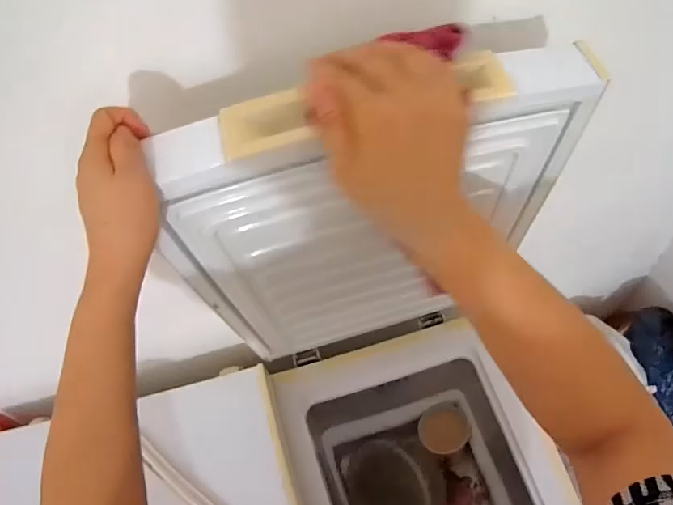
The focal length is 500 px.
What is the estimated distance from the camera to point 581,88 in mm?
341

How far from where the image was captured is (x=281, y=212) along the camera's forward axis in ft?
1.262

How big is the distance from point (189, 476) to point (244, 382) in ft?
0.564

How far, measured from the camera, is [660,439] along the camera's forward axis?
0.865ft

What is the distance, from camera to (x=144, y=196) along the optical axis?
12.31 inches

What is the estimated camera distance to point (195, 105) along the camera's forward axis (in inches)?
16.97

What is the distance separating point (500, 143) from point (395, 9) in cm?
14.4

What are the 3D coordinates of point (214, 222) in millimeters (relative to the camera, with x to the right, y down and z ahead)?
(-94, -23, 375)

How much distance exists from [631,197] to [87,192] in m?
1.061

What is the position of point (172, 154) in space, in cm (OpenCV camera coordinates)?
(-11.6, -6.8, 33.1)

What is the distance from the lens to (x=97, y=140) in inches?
12.39

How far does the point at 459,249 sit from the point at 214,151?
17.9 cm

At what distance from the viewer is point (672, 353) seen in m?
0.879

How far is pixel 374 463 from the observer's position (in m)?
0.958

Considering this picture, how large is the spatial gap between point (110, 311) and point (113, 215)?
2.42 inches

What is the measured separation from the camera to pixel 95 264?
304 mm

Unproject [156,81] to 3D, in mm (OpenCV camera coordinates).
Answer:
(-167, -154, 416)
